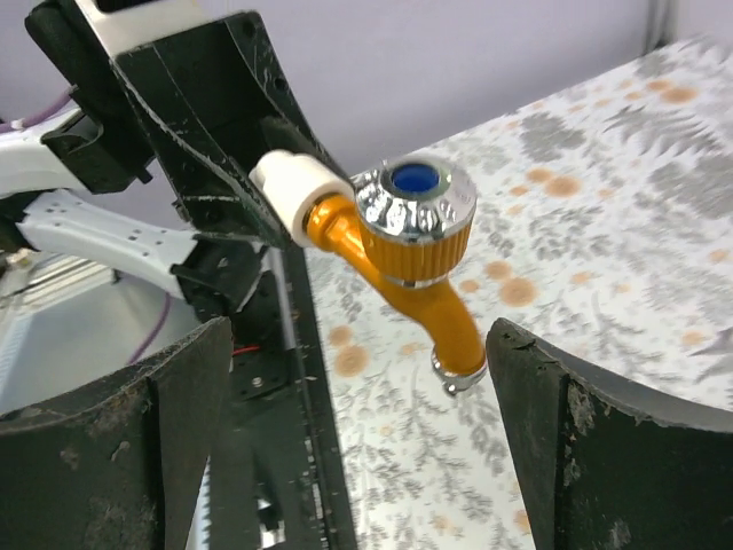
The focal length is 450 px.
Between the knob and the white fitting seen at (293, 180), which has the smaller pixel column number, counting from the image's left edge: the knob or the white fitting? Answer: the white fitting
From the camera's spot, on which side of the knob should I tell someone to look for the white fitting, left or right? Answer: left
